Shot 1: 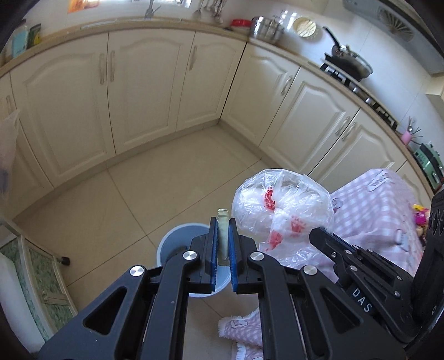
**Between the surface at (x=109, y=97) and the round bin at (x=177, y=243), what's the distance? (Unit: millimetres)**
688mm

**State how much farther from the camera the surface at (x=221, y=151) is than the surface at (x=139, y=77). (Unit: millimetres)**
610mm

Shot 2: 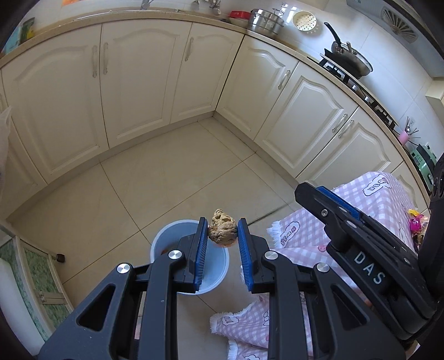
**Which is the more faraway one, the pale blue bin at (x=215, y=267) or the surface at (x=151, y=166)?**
the surface at (x=151, y=166)

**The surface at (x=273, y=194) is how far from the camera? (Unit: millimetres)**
1102mm

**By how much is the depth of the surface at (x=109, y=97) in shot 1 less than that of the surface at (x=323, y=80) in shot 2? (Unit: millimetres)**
115mm

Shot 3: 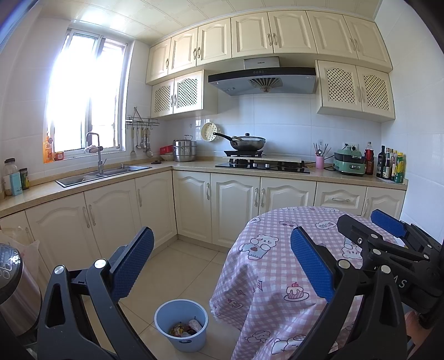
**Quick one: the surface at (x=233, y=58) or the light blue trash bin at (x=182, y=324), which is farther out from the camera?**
the surface at (x=233, y=58)

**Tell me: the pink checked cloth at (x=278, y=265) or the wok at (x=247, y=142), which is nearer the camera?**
the pink checked cloth

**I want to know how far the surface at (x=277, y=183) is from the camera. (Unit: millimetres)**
1178mm

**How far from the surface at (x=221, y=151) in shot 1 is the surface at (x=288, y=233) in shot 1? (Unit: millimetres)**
1099mm

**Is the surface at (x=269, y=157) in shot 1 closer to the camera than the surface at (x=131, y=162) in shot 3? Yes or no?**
yes

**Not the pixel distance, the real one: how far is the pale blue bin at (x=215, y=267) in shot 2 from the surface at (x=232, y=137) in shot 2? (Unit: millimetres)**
1003mm

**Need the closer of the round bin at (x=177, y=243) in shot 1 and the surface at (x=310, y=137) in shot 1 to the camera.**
the round bin at (x=177, y=243) in shot 1

